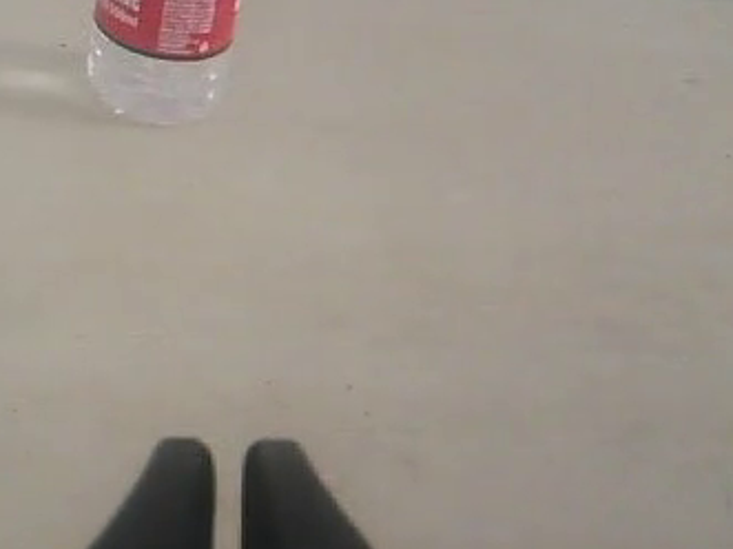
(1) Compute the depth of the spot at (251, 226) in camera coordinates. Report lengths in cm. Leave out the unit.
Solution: 44.4
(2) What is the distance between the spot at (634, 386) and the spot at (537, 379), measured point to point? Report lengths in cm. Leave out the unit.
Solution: 3.7
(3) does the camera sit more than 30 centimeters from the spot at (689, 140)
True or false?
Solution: true
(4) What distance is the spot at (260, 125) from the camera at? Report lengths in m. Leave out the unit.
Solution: 0.511
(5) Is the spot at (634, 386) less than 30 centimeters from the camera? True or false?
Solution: false
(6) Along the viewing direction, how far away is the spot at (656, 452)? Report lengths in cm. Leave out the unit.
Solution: 38.8
